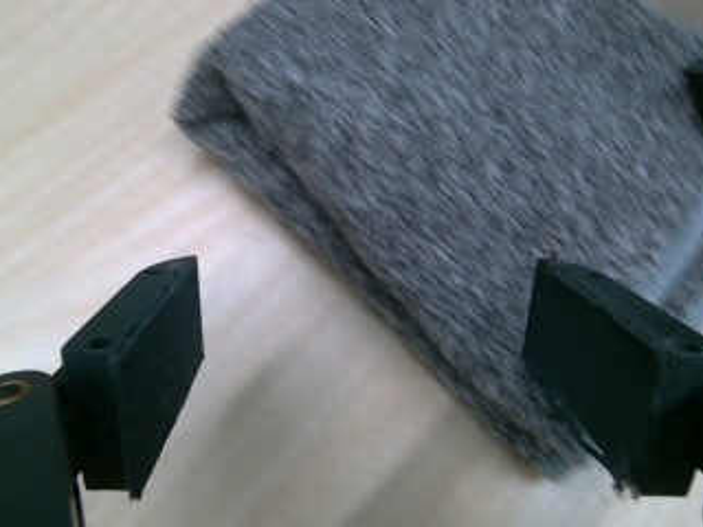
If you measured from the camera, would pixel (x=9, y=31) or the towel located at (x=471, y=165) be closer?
The towel located at (x=471, y=165), I think.

